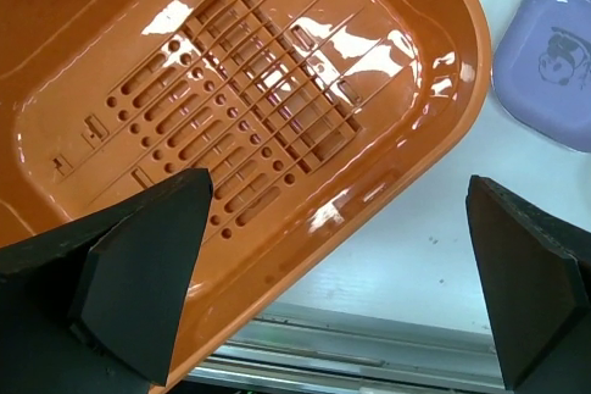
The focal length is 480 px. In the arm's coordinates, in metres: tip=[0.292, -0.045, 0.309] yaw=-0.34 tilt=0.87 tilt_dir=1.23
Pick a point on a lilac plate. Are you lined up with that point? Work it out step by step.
Lilac plate: at (586, 54)
Where the gripper would land if lowered straight down: (347, 144)
Gap right in the image ~ 0.218 m
Gap up in the image ~ 0.085 m
Image right, in the arm's axes = (cos(yaw), sin(yaw)) = (cos(-0.34), sin(-0.34)) = (0.943, -0.333)
Image up, in the arm's axes = (-sin(yaw), cos(yaw)) = (0.333, 0.943)
Move = gap right * image right + gap up * image up = 0.218 * (0.943, -0.333) + 0.085 * (0.333, 0.943) = (0.234, 0.008) m
New position = tip + move = (0.292, -0.045) + (0.234, 0.008) = (0.526, -0.037) m
Length of the move = sqrt(0.234**2 + 0.008**2) = 0.234 m
Lined up (within 0.02 m)? 0.234 >= 0.02, so no
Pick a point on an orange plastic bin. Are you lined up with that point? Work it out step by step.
Orange plastic bin: at (226, 3)
Where the gripper would land if lowered straight down: (347, 144)
Gap right in the image ~ -0.109 m
Gap up in the image ~ 0.124 m
Image right, in the arm's axes = (cos(yaw), sin(yaw)) = (cos(-0.34), sin(-0.34)) = (0.943, -0.333)
Image up, in the arm's axes = (-sin(yaw), cos(yaw)) = (0.333, 0.943)
Move = gap right * image right + gap up * image up = -0.109 * (0.943, -0.333) + 0.124 * (0.333, 0.943) = (-0.061, 0.153) m
New position = tip + move = (0.292, -0.045) + (-0.061, 0.153) = (0.231, 0.108) m
Length of the move = sqrt((-0.061)**2 + 0.153**2) = 0.165 m
Lined up (within 0.02 m)? 0.165 >= 0.02, so no
